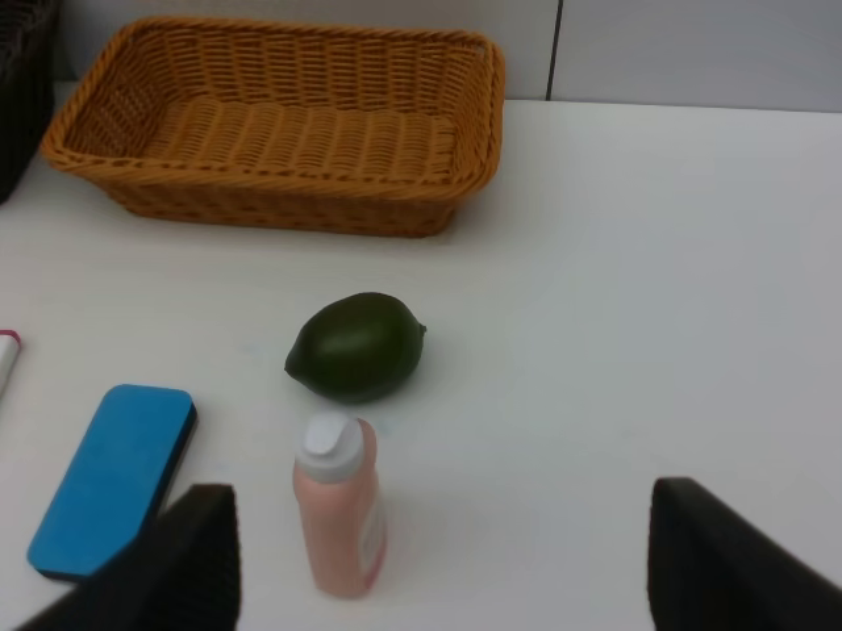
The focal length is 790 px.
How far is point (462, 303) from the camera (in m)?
0.497
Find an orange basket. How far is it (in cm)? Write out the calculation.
Position in the image: (276, 204)
Edge pixels: (56, 115), (501, 137)
Apparent size = √((501 − 56)² + (137 − 115)²) = 446 px
Actual size ≈ 29.1 cm
Depth = focal length × actual size ÷ apparent size = 790 × 29.1 ÷ 446 = 51.5 cm
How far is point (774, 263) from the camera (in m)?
0.518
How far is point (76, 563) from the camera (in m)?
0.098
